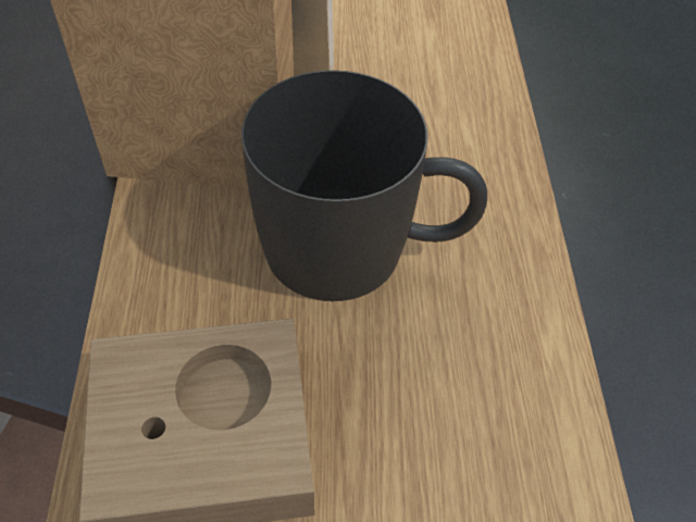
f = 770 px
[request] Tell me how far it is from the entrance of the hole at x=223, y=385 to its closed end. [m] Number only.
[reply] 0.015
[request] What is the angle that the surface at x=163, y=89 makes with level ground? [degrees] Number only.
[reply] 90
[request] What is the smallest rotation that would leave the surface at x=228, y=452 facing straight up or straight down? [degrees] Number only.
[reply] 0
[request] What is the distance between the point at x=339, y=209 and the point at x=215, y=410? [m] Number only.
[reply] 0.118
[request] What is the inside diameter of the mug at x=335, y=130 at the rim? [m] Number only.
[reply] 0.094
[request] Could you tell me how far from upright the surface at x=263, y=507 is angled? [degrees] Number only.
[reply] 0
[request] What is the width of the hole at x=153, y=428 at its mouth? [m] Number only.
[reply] 0.011
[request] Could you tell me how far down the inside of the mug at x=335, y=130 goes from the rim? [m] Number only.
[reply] 0.091
